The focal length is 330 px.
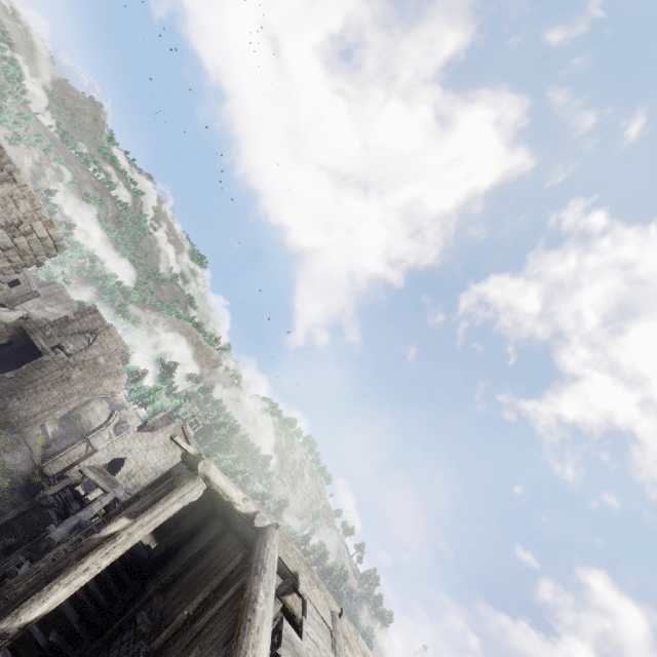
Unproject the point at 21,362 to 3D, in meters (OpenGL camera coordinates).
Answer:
(-28.14, -3.15, -30.06)

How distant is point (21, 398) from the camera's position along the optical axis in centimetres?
2933

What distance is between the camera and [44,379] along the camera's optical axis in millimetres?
30500

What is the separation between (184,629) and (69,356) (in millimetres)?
33881

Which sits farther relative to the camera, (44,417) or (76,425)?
(76,425)

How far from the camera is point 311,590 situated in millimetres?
7742

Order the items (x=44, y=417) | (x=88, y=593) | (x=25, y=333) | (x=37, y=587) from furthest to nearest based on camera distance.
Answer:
(x=44, y=417), (x=25, y=333), (x=88, y=593), (x=37, y=587)

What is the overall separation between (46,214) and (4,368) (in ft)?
83.1

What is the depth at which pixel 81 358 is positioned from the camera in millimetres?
32250

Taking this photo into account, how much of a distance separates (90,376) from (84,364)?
1.26 meters

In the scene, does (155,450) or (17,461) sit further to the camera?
(155,450)

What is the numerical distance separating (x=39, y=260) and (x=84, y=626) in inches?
540

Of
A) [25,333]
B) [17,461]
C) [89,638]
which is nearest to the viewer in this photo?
[89,638]

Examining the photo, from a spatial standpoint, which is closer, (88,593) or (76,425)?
(88,593)

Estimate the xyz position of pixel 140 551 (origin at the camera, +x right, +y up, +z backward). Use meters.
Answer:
(-5.88, -6.97, -10.26)

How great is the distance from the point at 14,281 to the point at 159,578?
4251 centimetres

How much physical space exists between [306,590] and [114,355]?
1335 inches

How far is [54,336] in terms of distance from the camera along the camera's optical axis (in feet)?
104

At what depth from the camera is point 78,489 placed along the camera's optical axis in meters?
29.1

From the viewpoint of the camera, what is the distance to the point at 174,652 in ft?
19.8

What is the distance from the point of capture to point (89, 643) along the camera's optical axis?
8.00m

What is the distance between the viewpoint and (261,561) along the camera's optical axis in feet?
22.4

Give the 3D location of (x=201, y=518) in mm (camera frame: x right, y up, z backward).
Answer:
(-4369, -6562, -11320)
